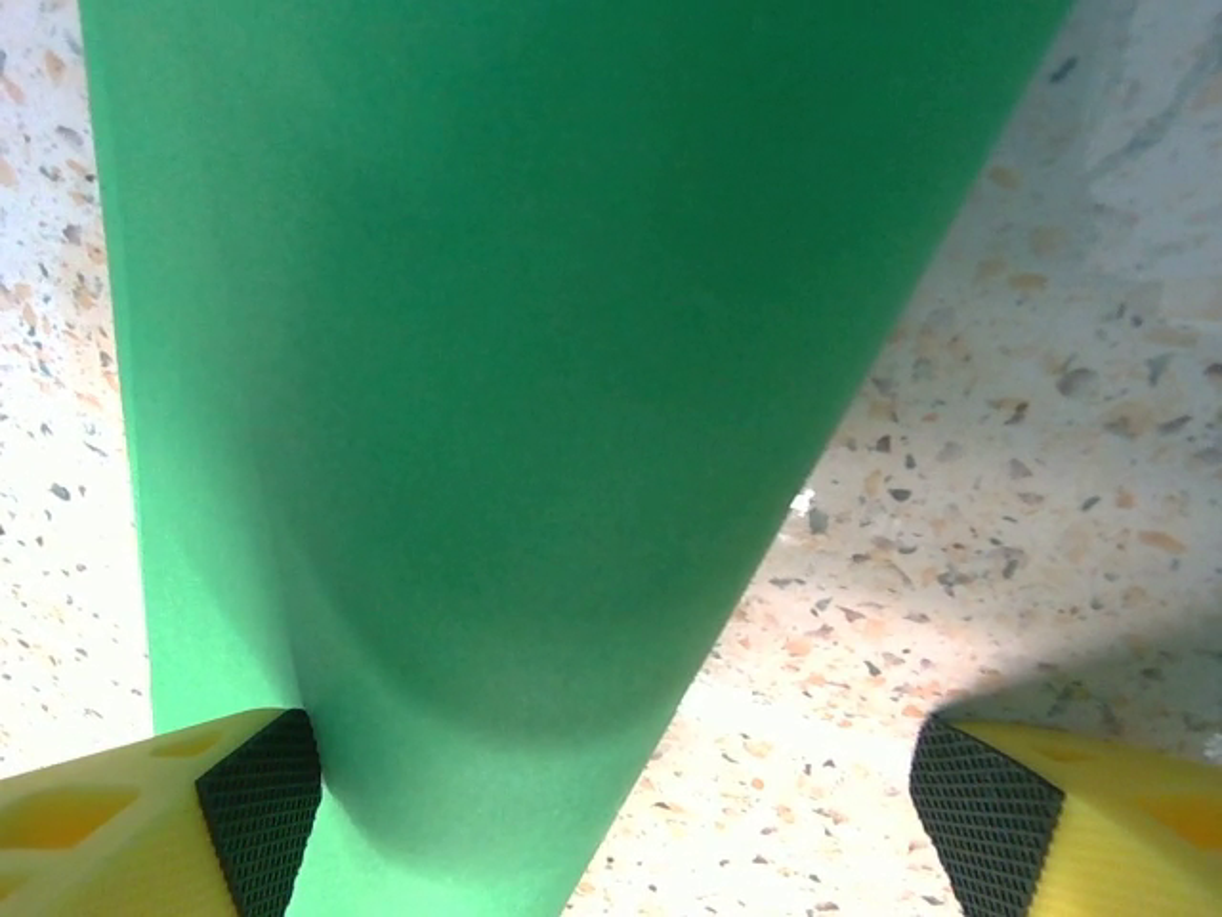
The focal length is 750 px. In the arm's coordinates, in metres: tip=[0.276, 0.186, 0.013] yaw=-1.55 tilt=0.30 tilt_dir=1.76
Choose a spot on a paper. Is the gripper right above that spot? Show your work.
Paper: at (497, 383)
Spot straight below the gripper: (637, 709)
Offset right in the picture ≈ -0.014 m
Offset up in the picture ≈ 0.045 m
Picture right, in the arm's axes = (cos(yaw), sin(yaw)) = (cos(-1.55), sin(-1.55)) = (0.021, -1.000)
Picture up, in the arm's axes = (-sin(yaw), cos(yaw)) = (1.000, 0.021)
Move = offset right * picture right + offset up * picture up = -0.014 * (0.021, -1.000) + 0.045 * (1.000, 0.021) = (0.045, 0.015) m
Target = tip + move = (0.276, 0.186) + (0.045, 0.015) = (0.321, 0.201) m
Distance to move = sqrt(0.045^2 + 0.015^2) = 0.047 m
Lined up (within 0.02 m)? 0.047 >= 0.02, so no
